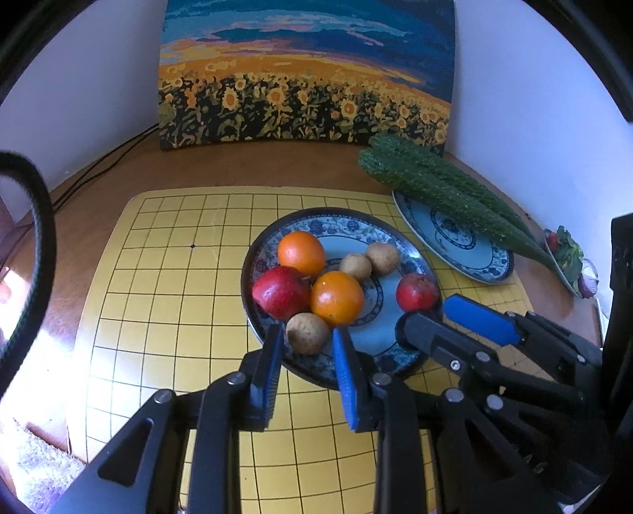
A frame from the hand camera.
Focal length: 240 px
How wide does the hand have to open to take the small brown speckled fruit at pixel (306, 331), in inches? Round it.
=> Best guess: 1 inch.
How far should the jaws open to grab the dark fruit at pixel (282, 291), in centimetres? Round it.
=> My estimate is 3 centimetres.
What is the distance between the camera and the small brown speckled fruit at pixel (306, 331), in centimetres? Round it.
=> About 12 centimetres.
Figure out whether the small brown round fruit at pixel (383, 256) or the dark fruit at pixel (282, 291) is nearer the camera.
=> The dark fruit is closer.
